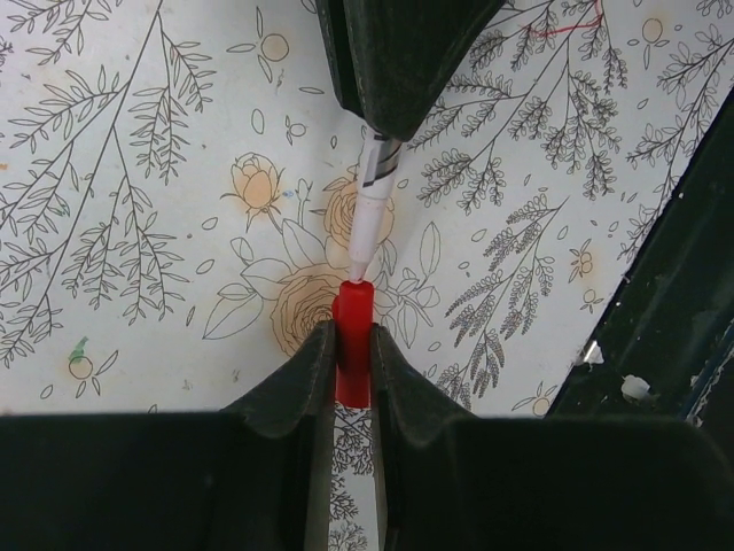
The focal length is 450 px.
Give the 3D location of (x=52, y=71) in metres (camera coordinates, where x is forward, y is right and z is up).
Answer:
(0.143, -0.099, 0.067)

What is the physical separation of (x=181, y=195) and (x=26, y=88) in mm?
57

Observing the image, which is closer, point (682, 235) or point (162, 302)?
point (162, 302)

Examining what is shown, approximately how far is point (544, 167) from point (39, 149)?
0.181 metres

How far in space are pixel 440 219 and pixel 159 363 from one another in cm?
11.8

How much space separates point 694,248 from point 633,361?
0.057m

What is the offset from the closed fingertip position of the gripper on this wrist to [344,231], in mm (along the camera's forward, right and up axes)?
(18, -4, 36)

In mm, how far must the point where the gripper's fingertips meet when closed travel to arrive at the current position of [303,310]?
29

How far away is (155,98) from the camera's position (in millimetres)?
150

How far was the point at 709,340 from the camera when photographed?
0.207 metres

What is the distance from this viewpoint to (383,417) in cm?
8.0

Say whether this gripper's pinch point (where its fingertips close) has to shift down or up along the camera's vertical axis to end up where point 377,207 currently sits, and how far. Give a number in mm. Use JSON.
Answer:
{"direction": "up", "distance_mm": 38}

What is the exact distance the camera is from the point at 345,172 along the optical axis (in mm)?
164

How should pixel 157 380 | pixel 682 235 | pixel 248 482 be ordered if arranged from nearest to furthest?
pixel 248 482 < pixel 157 380 < pixel 682 235

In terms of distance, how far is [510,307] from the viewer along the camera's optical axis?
184 mm

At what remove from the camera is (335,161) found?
0.535 feet

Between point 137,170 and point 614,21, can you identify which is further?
point 614,21

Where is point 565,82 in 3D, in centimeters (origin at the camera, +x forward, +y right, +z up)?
(17.3, 8.1, 7.7)

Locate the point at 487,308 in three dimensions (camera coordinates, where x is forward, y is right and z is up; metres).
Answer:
(0.183, 0.053, -0.012)

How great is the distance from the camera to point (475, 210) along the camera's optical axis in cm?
17.5

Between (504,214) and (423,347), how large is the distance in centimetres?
6.2

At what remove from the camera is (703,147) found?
0.626 ft

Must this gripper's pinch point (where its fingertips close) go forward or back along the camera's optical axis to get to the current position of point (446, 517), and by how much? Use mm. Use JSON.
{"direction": "back", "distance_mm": 108}

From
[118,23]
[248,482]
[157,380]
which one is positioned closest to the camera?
[248,482]

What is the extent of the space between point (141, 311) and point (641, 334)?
0.210 meters

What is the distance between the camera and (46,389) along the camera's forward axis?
6.23 inches

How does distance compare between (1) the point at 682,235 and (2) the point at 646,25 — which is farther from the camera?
(1) the point at 682,235
